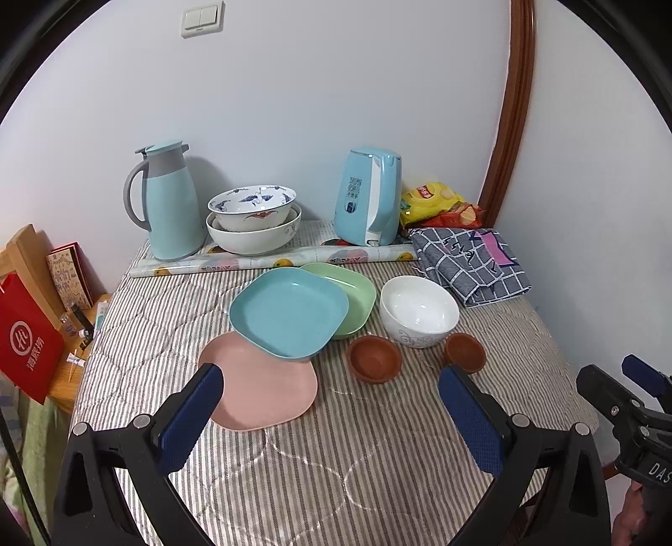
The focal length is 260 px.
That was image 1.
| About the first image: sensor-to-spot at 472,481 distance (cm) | 21.7 |
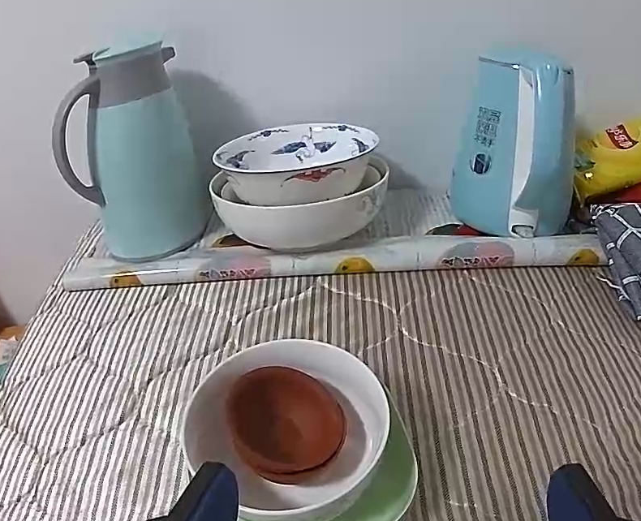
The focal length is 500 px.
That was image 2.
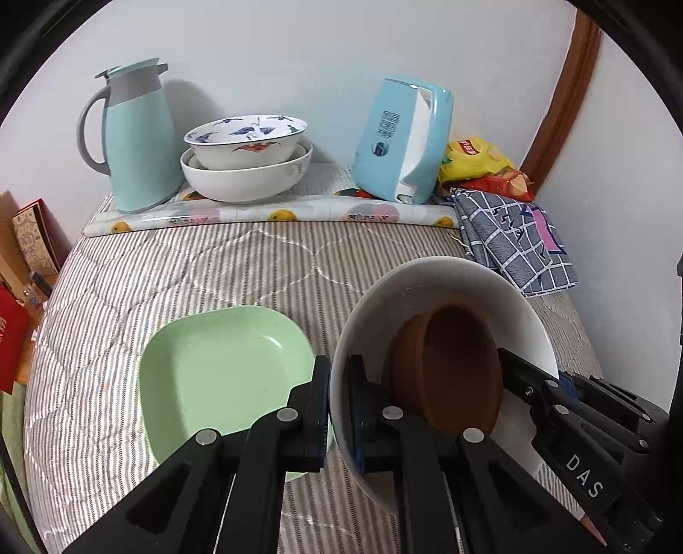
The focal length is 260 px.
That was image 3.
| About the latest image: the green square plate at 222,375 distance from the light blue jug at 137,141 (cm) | 33.3 |
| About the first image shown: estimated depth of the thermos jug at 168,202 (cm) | 39.6 |
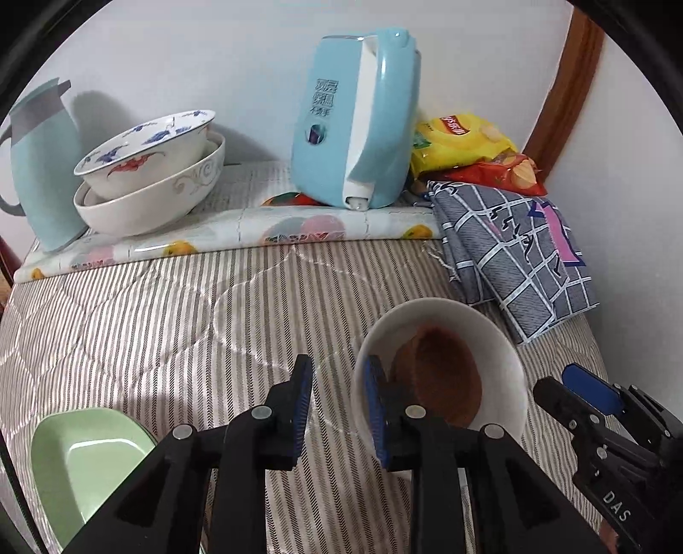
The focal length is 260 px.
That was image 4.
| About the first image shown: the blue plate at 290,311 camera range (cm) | 35.3 |
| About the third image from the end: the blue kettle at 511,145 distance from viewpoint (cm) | 47.9 |
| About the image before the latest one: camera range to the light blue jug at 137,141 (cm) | 23.2 |
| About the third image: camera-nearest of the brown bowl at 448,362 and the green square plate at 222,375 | brown bowl |
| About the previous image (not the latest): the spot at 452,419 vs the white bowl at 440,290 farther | white bowl at 440,290 |
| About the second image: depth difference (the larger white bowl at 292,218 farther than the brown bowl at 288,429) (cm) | 17.3 |
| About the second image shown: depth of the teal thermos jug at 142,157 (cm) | 50.2 |
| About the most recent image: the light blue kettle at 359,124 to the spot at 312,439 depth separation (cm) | 4.0 |
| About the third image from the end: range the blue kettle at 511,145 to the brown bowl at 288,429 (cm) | 36.1 |
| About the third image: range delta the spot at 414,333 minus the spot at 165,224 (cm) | -19.4 |
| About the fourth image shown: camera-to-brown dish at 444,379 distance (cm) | 15.9 |
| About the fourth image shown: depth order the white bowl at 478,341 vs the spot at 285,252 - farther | spot at 285,252 |
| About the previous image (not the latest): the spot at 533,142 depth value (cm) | 44.7 |
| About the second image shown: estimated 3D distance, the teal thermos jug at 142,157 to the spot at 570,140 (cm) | 45.7 |
